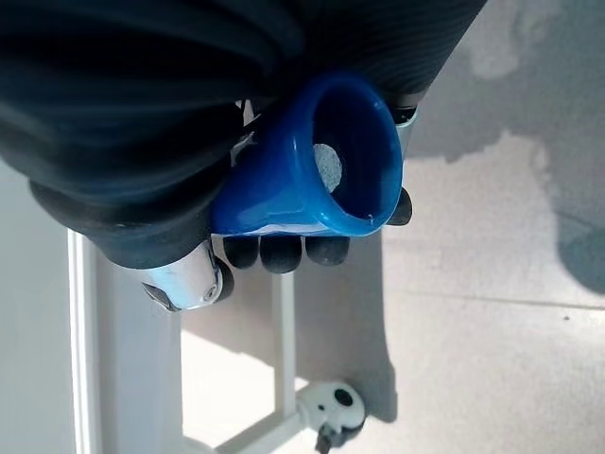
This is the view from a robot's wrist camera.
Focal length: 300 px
The distance from the camera to pixel column 365, row 85 is 8 centimetres.
The distance from the camera to pixel column 449, row 319 is 54 centimetres.
The distance from the camera to pixel column 439, row 423 is 55 centimetres.
The distance from the camera to pixel column 561, row 234 is 44 centimetres.
